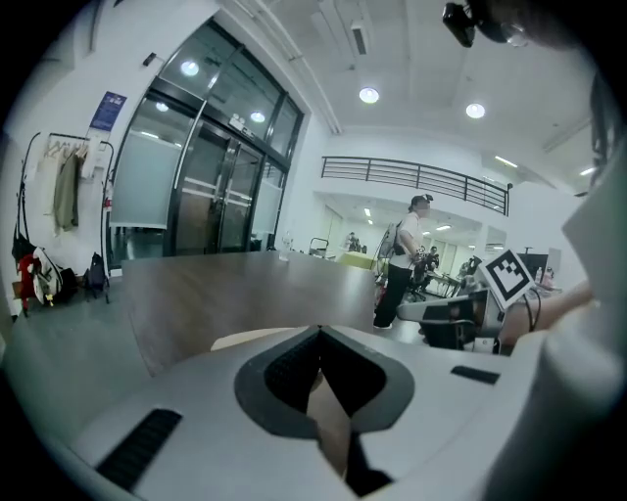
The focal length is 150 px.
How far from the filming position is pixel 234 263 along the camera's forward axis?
2.138 feet

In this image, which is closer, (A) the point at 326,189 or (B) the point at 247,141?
(B) the point at 247,141

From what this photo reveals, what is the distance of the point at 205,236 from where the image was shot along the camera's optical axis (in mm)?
2314

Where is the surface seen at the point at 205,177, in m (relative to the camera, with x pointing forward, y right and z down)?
(2.025, -1.895, -1.269)

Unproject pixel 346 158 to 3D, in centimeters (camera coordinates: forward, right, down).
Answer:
(414.9, 94.6, -295.0)

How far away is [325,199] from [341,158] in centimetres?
148.8

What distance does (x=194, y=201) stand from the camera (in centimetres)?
198.4

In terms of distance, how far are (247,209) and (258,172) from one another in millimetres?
882

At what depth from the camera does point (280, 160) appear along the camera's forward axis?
3361 mm

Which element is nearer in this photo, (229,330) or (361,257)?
(229,330)

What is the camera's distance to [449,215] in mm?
3207

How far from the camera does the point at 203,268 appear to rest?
0.493m

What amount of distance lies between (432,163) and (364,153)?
6.736 ft

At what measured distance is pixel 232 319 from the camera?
0.898 feet

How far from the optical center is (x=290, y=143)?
3657 mm

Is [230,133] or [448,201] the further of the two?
[448,201]

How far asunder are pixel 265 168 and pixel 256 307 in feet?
12.123

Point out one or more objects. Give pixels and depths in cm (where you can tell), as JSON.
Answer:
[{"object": "worktop", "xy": [226, 289], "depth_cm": 39.6}, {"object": "glasses case", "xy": [237, 339]}]
